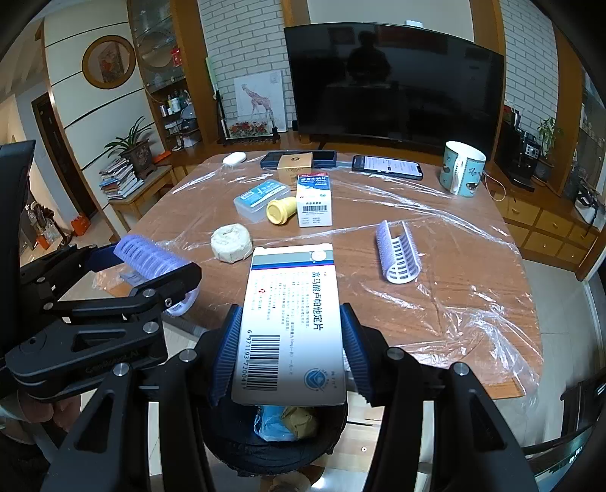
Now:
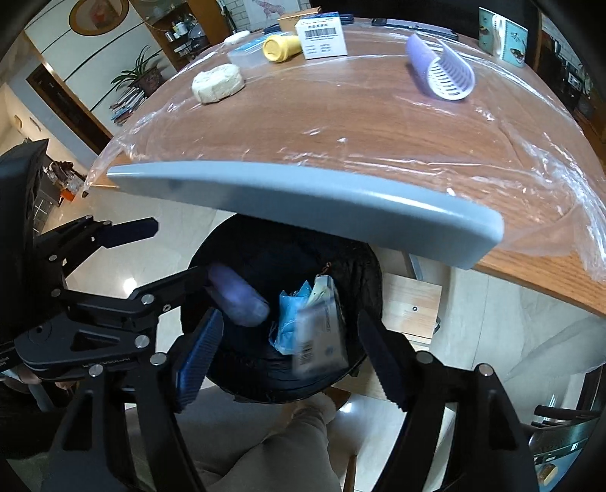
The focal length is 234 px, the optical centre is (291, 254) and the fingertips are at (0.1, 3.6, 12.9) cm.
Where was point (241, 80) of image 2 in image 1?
[251, 248]
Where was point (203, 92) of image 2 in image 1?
[222, 255]
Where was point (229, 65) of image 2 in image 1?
[241, 227]
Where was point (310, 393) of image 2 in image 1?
[288, 470]
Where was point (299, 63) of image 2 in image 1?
[294, 230]
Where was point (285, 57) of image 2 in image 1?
[284, 221]
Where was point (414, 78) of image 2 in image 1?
[378, 261]
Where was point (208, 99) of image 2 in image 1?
[225, 260]
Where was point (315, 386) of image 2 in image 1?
[293, 465]
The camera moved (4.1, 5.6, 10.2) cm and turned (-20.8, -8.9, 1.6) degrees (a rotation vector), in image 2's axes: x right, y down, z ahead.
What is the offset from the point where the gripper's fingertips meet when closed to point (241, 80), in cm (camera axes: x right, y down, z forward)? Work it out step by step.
In image 1: (251, 248)
Lens distortion: too large to triangulate
Estimated depth ≈ 17.8 cm
Right of the camera ≈ -4.9 cm
Down from the camera ≈ -17.0 cm
From the fingertips = (right, down, depth) - fingertips = (-4.9, -17.0, 17.8) - (0.1, 3.6, 12.9) = (-5.0, -20.6, 4.9) cm
Would the fingertips close on that exact spot? no
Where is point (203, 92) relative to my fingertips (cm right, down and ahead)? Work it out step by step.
In image 1: (222, 255)
Lens distortion: too large to triangulate
Estimated depth ≈ 17.5 cm
Right of the camera ≈ -8.6 cm
Down from the camera ≈ -15.8 cm
From the fingertips = (right, down, depth) - fingertips = (-8.6, -15.8, 17.5) - (0.1, 3.6, 12.9) = (-8.7, -19.4, 4.6) cm
Would the fingertips close on that exact spot? no
